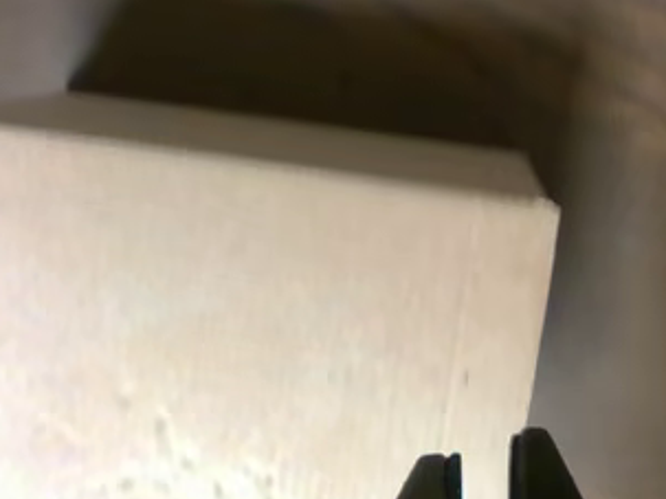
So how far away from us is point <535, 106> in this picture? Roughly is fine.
Maybe 28 centimeters.
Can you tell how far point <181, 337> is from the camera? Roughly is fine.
Maybe 22 centimeters.
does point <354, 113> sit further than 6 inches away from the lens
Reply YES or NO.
YES
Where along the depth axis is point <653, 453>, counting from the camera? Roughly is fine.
It's about 32 centimeters away.
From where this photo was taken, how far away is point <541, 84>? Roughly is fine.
Estimated at 28 centimeters.
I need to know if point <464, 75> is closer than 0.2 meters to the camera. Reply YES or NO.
NO
